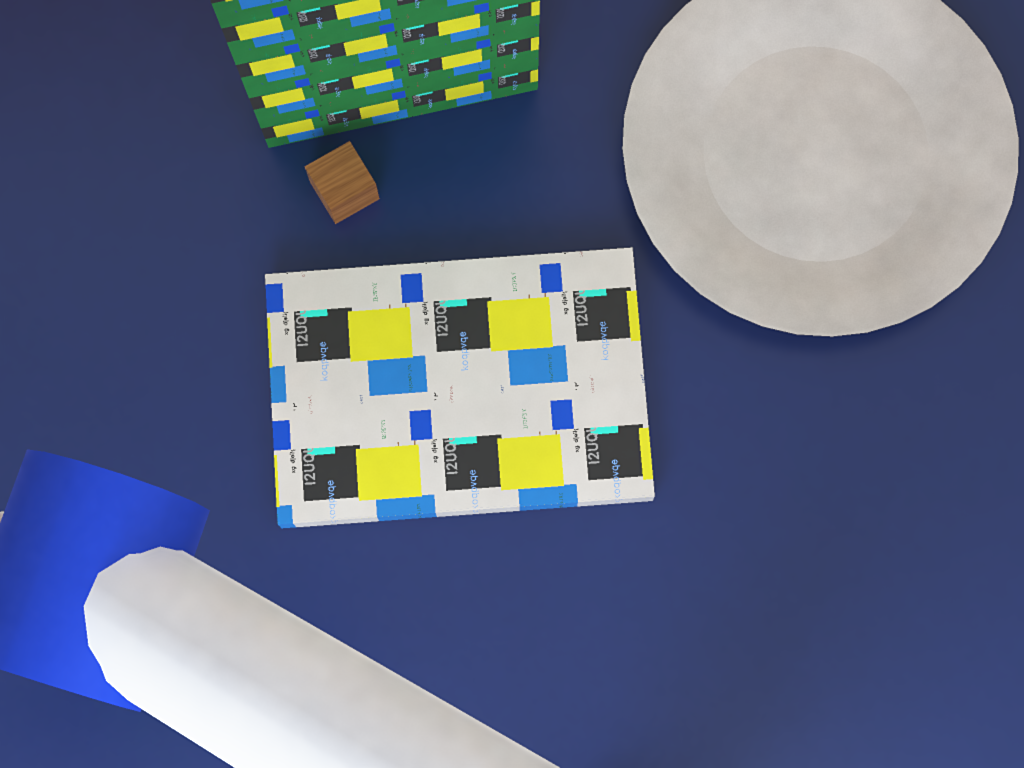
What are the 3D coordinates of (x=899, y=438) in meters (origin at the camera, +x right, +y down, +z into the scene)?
(0.257, 0.036, 1.304)

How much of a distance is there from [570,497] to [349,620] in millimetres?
165

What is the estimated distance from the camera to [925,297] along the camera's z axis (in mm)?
1301

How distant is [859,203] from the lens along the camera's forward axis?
52.48 inches

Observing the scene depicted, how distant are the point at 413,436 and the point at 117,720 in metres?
0.264

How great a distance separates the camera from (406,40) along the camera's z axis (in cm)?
121.5

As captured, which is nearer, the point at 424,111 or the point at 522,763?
the point at 522,763

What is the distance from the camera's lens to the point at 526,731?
1.267 meters

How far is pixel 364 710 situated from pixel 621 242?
58.9cm

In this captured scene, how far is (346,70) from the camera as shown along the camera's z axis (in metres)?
1.241

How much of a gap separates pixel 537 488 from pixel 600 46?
1.036 feet

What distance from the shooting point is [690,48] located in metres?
1.343

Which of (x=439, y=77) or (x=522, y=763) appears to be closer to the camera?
(x=522, y=763)

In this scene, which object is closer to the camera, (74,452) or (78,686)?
(78,686)

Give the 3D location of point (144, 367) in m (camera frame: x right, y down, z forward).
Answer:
(-0.246, -0.011, 1.317)

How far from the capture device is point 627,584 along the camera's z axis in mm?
1286

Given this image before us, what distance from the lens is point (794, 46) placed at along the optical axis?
4.447 feet

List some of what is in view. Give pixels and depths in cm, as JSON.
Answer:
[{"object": "book", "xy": [457, 388], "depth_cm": 129.1}, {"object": "cube", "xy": [342, 182], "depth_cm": 130.6}]
